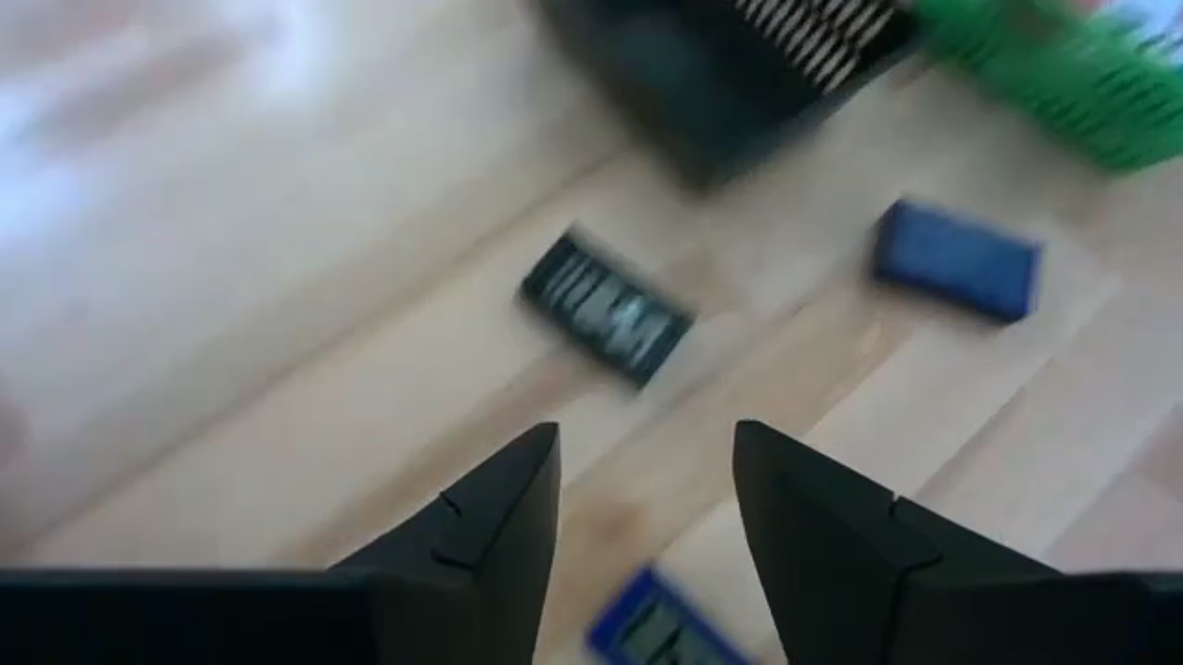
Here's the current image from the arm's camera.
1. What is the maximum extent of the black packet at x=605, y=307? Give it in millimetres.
61 mm.
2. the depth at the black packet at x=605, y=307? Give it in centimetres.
22.9 cm.
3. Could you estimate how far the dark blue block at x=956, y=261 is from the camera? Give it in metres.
0.241 m.
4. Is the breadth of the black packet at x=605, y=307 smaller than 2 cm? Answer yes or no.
No.
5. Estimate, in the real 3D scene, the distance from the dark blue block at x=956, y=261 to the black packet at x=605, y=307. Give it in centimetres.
14.4 cm.
